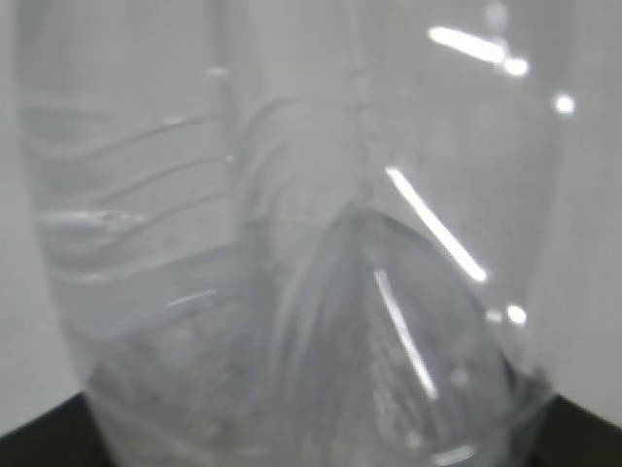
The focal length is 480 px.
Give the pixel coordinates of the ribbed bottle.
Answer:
(293,253)

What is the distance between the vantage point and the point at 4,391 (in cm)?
28.3
